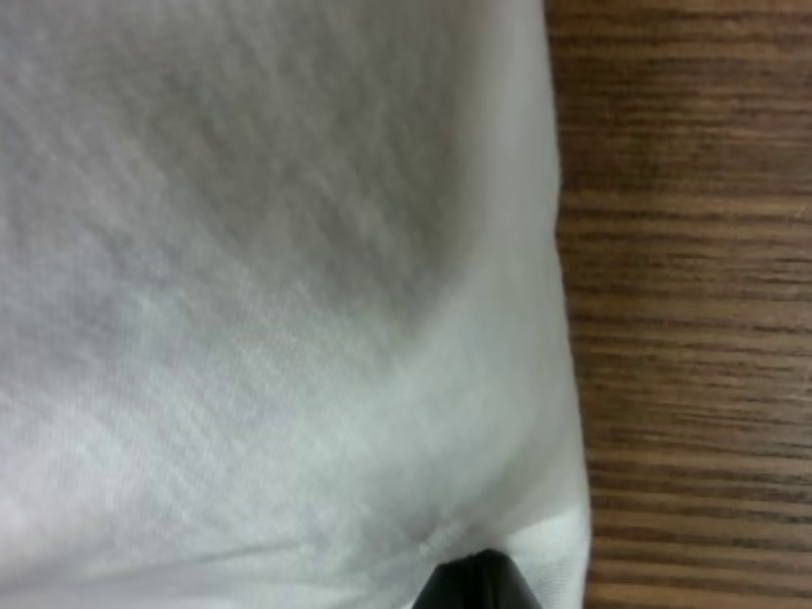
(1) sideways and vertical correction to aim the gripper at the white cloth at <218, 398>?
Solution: left 37mm, up 27mm
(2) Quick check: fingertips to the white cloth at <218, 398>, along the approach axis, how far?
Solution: 9mm
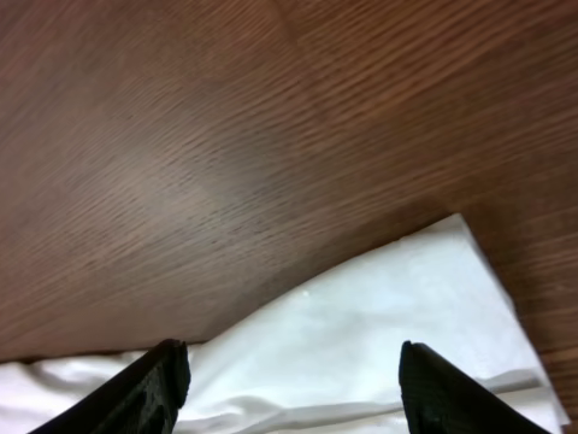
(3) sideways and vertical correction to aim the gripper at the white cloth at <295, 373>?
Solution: right 1mm, down 86mm
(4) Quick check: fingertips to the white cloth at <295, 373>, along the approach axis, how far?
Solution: 78mm
